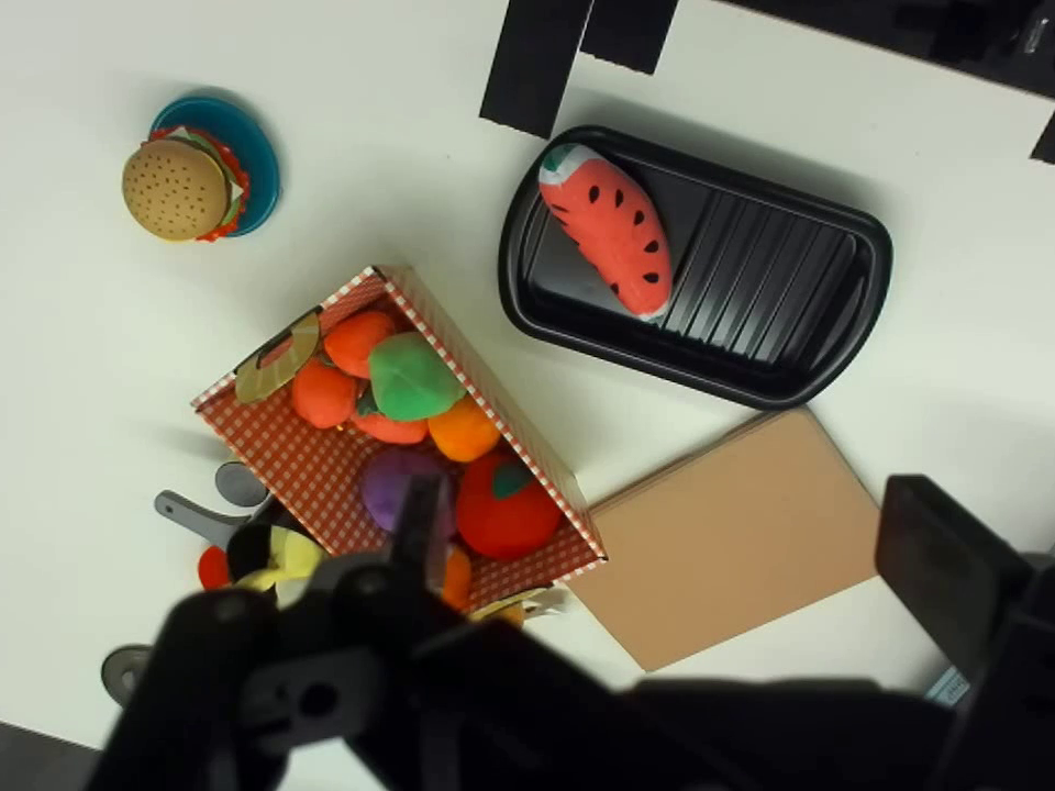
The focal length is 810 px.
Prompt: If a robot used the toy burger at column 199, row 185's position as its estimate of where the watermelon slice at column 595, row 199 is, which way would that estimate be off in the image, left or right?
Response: Left

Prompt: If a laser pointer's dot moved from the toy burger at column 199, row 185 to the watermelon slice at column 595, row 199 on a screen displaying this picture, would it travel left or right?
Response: Right

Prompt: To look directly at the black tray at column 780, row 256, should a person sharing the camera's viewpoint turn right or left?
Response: Right

